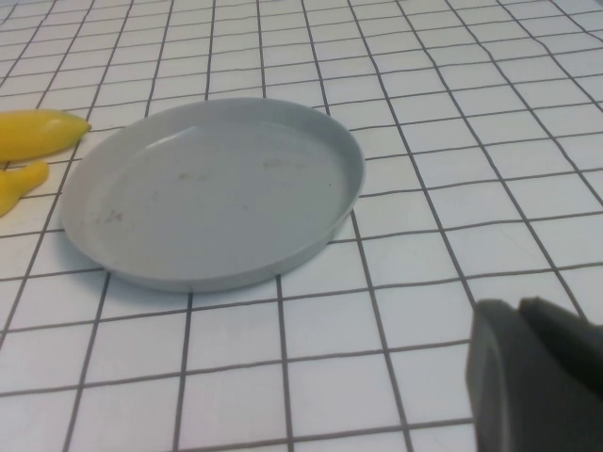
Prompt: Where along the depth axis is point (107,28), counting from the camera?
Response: roughly 619 mm

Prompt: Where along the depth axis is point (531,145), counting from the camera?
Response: roughly 391 mm

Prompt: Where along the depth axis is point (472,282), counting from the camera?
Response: roughly 300 mm

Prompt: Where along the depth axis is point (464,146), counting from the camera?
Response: roughly 396 mm

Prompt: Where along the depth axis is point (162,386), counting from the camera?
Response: roughly 267 mm

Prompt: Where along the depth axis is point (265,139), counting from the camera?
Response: roughly 413 mm

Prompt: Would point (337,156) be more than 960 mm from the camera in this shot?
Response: no

